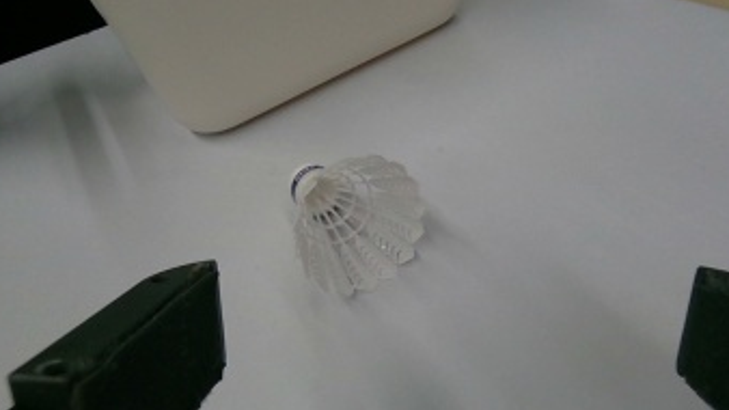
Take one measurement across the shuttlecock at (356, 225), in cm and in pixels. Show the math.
Real span ≈ 6.6 cm
Opposite edges: (296, 237), (424, 213)
Apparent span = √((424 - 296)² + (237 - 213)²) = 130 px
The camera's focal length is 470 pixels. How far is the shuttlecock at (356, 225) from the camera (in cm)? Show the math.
Distance = focal length · real span / apparent span = 470 · 6.6 / 130 = 23.9 cm
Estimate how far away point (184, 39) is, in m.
0.27
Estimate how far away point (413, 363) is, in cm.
19.5
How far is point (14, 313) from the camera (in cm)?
24.9
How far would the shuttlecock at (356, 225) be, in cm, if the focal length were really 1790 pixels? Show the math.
Distance = focal length · real span / apparent span = 1790 · 6.6 / 130 = 90.9 cm
